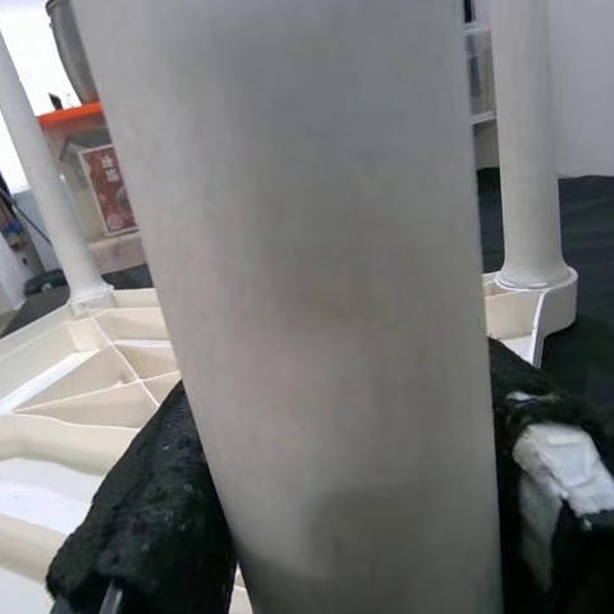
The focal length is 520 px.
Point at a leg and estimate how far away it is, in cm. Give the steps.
Pixel: (306, 256)
Endpoints: (164, 315), (481, 293)
Apparent size = √((481 - 164)² + (315 - 293)²) = 318 px
Real size ≈ 3.5 cm
Depth = focal length × real size / apparent size = 520 × 3.5 / 318 = 5.7 cm
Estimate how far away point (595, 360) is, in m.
0.294
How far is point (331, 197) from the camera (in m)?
0.053
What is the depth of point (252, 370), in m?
0.054
